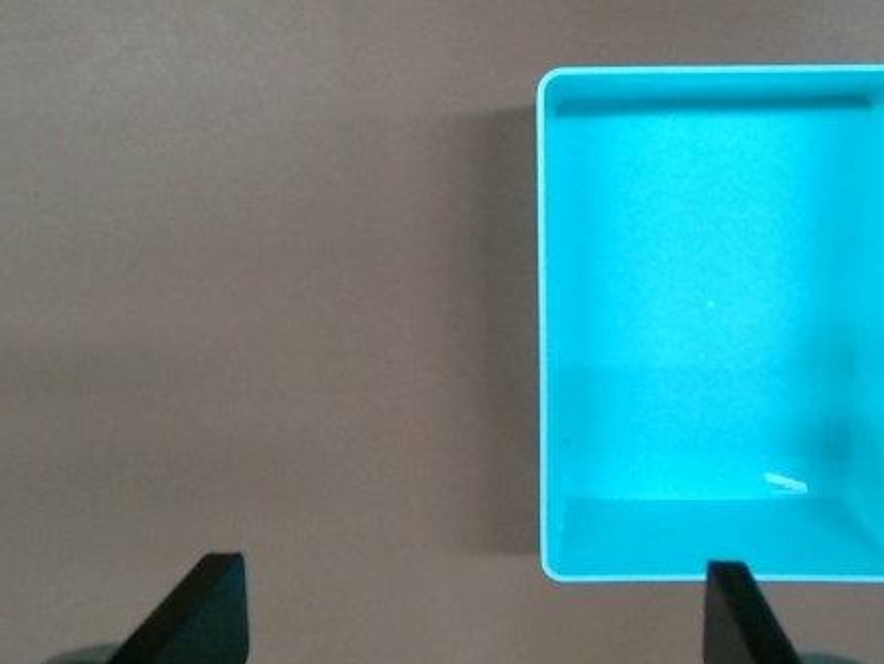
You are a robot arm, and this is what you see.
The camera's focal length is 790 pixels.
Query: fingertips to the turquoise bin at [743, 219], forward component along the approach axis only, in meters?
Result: 0.395 m
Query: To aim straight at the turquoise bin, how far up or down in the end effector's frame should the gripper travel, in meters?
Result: 0.063 m up
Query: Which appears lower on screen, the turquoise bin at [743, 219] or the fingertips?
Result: the fingertips
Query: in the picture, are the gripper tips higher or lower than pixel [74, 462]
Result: lower
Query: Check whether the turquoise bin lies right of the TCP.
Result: yes
